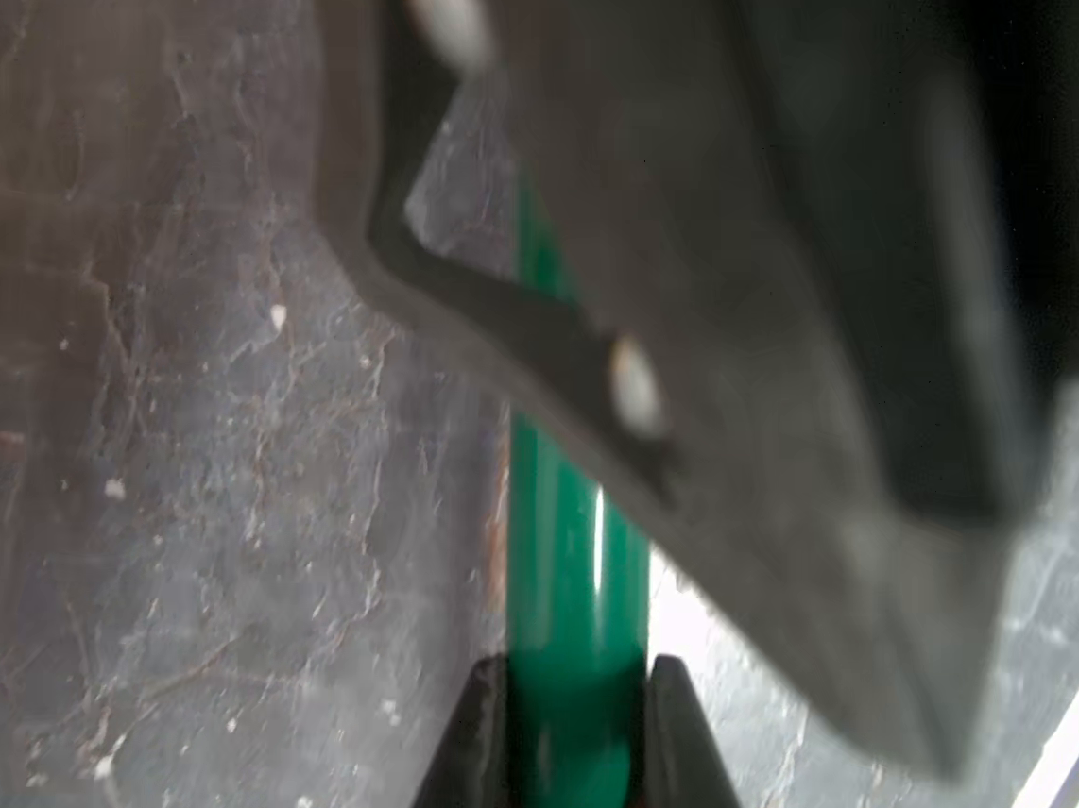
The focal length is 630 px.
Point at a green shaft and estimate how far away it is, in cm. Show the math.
Pixel: (579, 554)
Endpoints: (507, 620), (646, 623)
Size in the image = sqrt((646 - 507)^2 + (623 - 620)^2) = 139 px
True size ≈ 1.9 cm
Distance = focal length * true size / size in the image = 630 * 1.9 / 139 = 8.6 cm
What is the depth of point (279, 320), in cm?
14.1
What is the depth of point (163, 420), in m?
0.142
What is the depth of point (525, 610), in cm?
8.5
